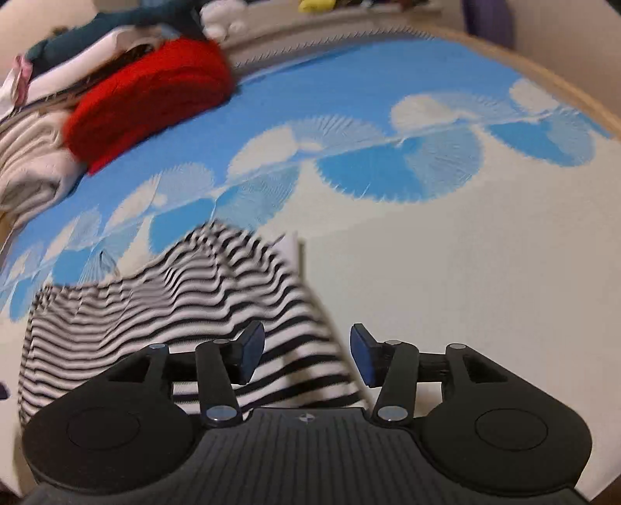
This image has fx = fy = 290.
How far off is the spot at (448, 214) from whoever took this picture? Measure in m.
0.302

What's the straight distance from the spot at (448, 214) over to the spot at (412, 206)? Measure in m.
0.045

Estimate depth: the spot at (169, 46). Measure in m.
0.661

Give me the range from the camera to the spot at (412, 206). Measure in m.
0.323

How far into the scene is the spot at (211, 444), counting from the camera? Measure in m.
0.046

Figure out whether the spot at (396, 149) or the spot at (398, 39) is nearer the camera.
spot at (396, 149)

